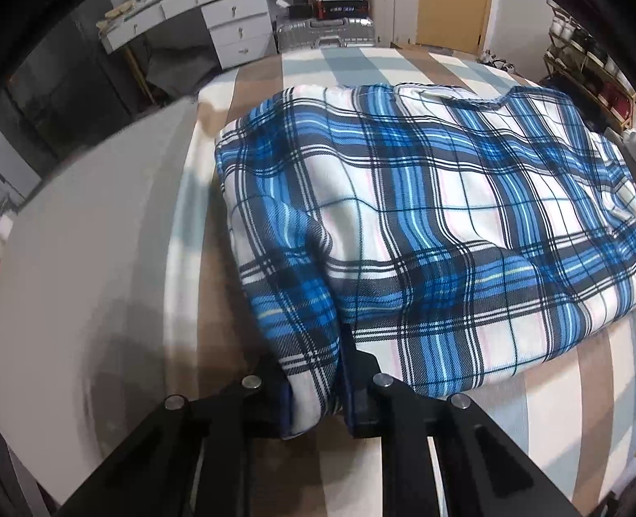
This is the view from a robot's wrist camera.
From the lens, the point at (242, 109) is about 10 inches away.
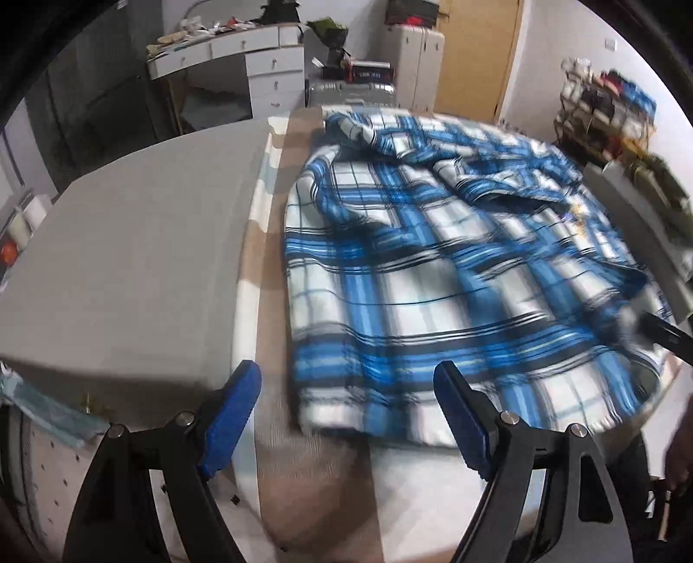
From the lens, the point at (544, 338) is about 6 inches away.
